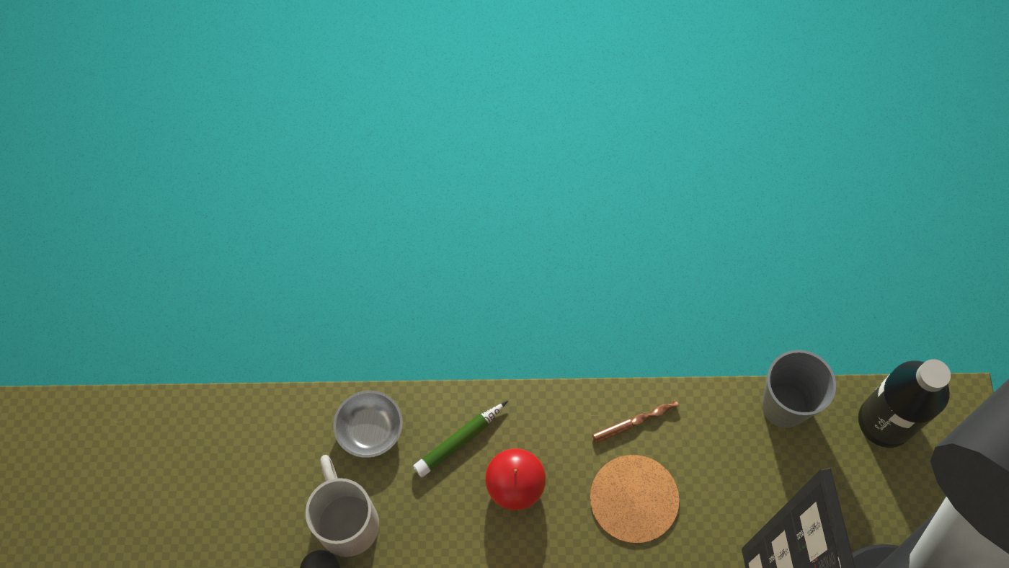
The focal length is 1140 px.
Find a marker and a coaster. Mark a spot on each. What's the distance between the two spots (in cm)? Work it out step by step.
Marker: pixel (456, 440), depth ≈ 126.4 cm
Coaster: pixel (634, 499), depth ≈ 124.8 cm
Difference in the image plane ≈ 20.6 cm
Depth difference = 126.4 − 124.8 = 1.6 cm
Total distance = √(difference in the image plane² + depth difference²) = √(20.6² + 1.6²) = 20.7 cm
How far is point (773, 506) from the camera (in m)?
1.248
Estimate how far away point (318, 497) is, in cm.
120.2
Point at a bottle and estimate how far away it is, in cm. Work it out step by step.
Position in the image: (905, 402)
Edge pixels: (885, 380), (927, 422)
Size in pixels = √((927 − 885)² + (422 − 380)²) = 59 px
Physical size ≈ 6.0 cm
Distance from the camera = focal length × physical size ÷ size in pixels = 1140 × 6.0 ÷ 59 = 115.9 cm
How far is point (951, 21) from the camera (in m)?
2.318
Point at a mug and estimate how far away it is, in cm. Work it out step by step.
Position in the image: (341, 514)
Edge pixels: (315, 488), (371, 544)
Size in pixels = √((371 − 315)² + (544 − 488)²) = 79 px
Physical size ≈ 8.5 cm
Distance from the camera = focal length × physical size ÷ size in pixels = 1140 × 8.5 ÷ 79 = 122.7 cm
